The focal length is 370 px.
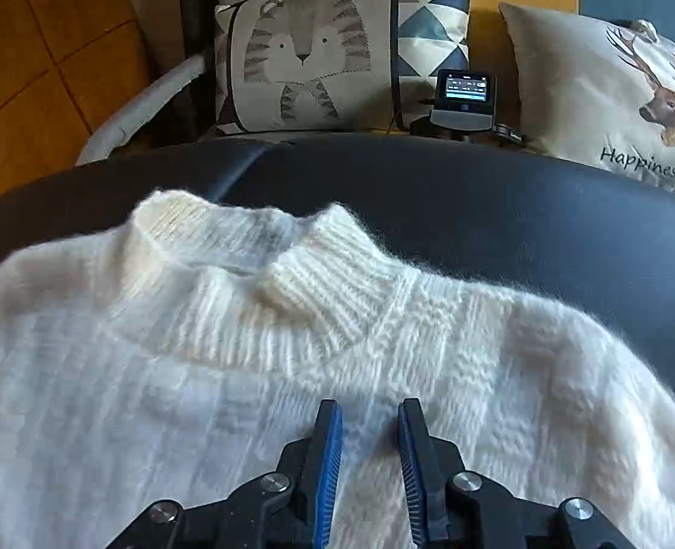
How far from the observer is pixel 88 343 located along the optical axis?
0.575 ft

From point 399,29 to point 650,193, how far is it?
0.471m

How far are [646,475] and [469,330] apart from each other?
3.91 inches

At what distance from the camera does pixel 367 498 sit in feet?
0.367

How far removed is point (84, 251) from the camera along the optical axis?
20.5cm

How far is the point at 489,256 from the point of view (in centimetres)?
18.8

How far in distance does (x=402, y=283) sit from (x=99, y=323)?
0.563 ft

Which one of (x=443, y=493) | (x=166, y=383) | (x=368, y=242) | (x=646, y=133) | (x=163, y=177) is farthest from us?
(x=646, y=133)

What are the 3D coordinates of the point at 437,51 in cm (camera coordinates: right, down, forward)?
(15.1, -36.9, 50.7)

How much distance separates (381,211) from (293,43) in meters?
0.528

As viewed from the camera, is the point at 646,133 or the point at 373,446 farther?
the point at 646,133

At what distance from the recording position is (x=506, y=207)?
8.26 inches

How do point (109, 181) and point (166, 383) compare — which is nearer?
point (166, 383)

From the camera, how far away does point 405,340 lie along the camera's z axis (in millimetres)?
148

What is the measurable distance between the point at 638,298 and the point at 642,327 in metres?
0.019

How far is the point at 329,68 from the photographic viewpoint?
0.569 metres

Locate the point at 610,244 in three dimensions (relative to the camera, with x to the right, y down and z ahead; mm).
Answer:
(163, -23, 177)

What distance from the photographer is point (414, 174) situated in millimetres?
243

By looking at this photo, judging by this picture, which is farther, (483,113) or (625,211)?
(483,113)

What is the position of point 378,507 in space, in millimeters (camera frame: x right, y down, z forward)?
(13, 80, 109)

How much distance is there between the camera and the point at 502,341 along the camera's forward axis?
0.141 metres

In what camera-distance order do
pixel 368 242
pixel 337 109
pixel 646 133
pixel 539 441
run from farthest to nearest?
pixel 337 109
pixel 646 133
pixel 368 242
pixel 539 441

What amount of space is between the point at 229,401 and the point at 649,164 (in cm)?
63.2
